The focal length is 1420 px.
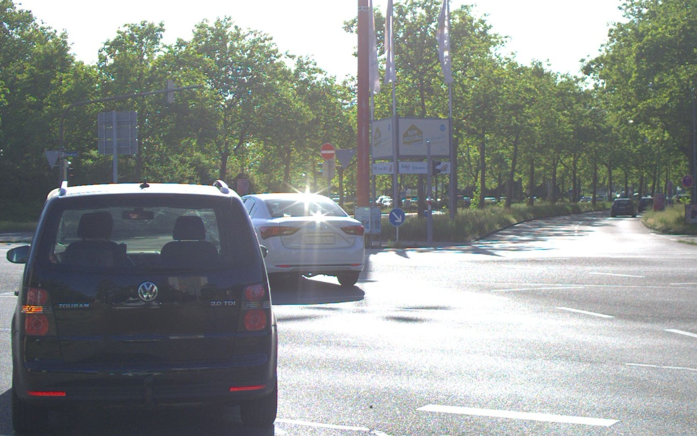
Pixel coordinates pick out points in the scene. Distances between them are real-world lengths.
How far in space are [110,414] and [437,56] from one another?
5249cm

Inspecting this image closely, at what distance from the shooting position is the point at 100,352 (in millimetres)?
8249

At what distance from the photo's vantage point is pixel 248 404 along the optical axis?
838cm

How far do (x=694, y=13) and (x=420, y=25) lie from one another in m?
11.5

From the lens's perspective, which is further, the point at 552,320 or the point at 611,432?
the point at 552,320

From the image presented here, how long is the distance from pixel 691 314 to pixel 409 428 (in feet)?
29.0

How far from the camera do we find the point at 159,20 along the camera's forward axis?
78985mm

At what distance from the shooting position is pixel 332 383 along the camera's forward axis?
454 inches

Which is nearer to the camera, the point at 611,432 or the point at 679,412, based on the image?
the point at 611,432

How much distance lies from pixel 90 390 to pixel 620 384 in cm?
493

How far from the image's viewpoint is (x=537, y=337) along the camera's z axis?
590 inches

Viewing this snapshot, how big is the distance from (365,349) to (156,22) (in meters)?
67.1

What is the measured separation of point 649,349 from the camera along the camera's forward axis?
13804mm

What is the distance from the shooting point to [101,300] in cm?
825

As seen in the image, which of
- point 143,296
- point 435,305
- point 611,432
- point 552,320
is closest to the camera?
point 143,296

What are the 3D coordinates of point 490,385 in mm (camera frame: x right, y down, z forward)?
(1139, 1332, 11409)

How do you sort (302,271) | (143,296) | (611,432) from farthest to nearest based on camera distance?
1. (302,271)
2. (611,432)
3. (143,296)

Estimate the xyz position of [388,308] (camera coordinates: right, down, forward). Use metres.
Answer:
(0.52, 1.16, 18.40)

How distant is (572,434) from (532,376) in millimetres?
2566

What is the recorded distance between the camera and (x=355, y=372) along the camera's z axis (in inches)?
480

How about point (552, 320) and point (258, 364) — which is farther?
point (552, 320)

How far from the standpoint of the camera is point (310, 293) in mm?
20884

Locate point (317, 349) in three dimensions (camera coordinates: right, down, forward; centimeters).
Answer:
(-31, 128, 1395)
